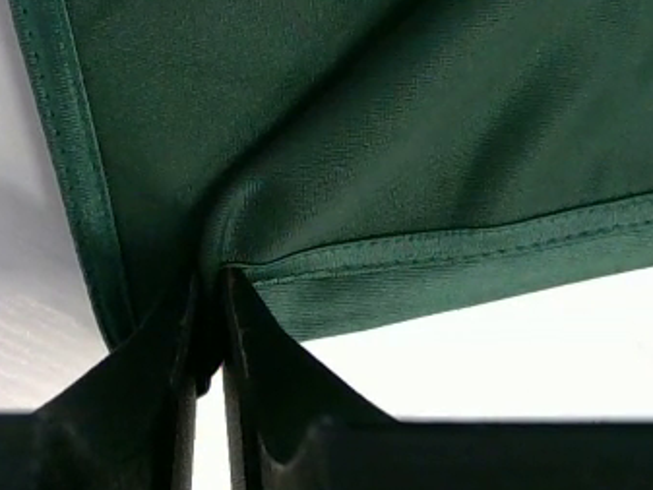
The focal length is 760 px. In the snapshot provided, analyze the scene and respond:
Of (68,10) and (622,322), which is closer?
(68,10)

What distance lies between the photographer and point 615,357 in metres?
0.22

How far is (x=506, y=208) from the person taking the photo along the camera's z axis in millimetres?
162

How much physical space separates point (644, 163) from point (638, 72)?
0.02 m

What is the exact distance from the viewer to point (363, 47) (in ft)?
0.43

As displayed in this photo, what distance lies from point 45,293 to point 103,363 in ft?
0.17

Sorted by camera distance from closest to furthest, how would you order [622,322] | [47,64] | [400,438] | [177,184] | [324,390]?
[400,438], [324,390], [47,64], [177,184], [622,322]

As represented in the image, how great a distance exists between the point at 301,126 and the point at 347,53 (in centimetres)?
1.5

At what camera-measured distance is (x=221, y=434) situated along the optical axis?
0.610 ft

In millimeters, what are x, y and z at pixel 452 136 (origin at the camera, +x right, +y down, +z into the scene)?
(23, -21, 147)

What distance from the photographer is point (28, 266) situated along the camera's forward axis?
0.451 ft

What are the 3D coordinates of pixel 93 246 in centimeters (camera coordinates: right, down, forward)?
(-4.1, 0.0, 13.2)

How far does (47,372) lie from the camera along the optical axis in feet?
0.51

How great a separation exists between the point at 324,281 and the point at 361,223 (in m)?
0.01

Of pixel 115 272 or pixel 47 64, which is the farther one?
pixel 115 272

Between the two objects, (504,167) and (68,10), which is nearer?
(68,10)

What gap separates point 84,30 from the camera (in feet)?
0.37

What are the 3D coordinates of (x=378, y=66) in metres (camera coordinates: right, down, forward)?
(0.009, -0.031, 0.132)

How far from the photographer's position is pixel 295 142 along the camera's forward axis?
13.4 centimetres

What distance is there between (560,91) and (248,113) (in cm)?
6.2

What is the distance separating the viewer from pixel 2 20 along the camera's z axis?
0.360 feet

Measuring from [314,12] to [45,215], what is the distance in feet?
0.20

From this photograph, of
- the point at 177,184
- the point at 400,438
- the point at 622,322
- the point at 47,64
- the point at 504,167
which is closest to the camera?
the point at 400,438
